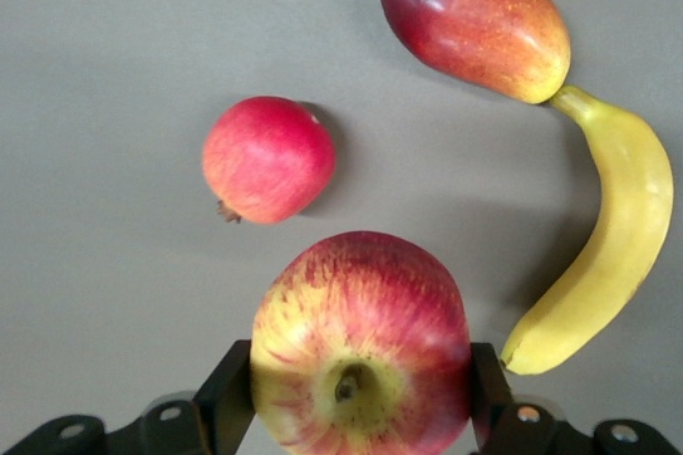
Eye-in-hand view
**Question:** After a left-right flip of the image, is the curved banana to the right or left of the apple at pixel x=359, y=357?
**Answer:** left

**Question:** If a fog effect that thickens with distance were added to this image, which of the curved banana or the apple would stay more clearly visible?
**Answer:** the apple

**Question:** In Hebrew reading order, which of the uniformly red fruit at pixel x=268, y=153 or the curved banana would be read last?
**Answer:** the uniformly red fruit

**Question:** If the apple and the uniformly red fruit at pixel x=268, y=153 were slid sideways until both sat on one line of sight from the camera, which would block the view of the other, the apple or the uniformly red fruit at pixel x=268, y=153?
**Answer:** the apple

